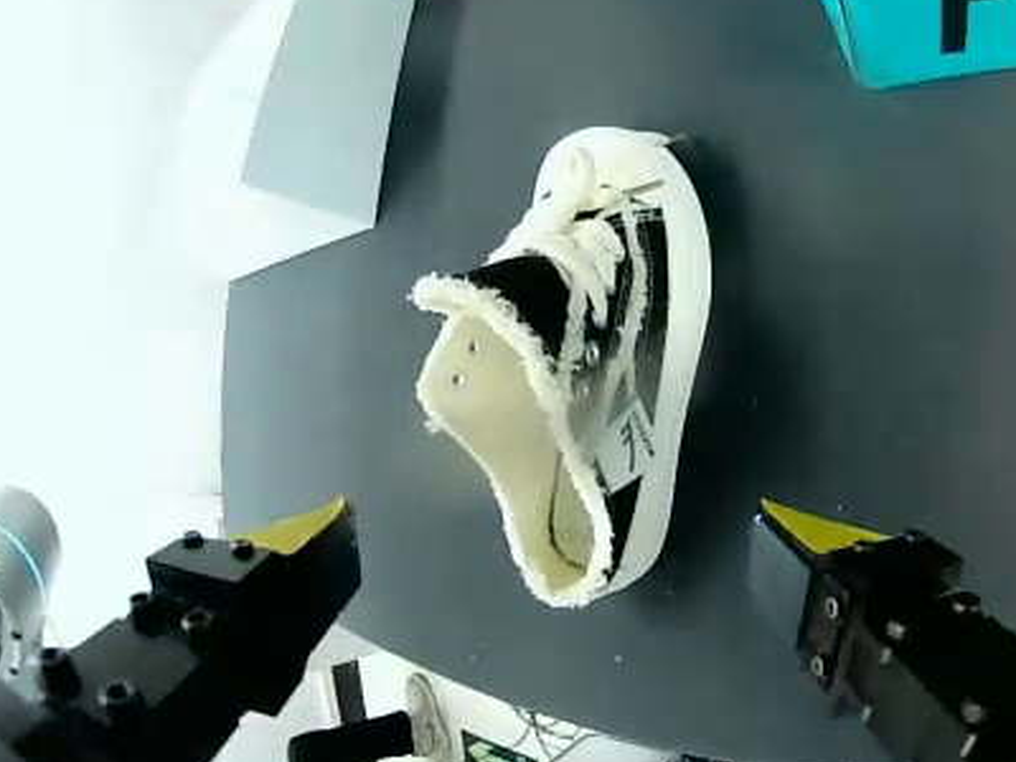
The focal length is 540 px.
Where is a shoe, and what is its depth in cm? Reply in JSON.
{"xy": [562, 361], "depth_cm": 20.5}
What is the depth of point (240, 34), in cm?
50.1
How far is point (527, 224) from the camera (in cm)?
25.1
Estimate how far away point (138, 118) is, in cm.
117.1
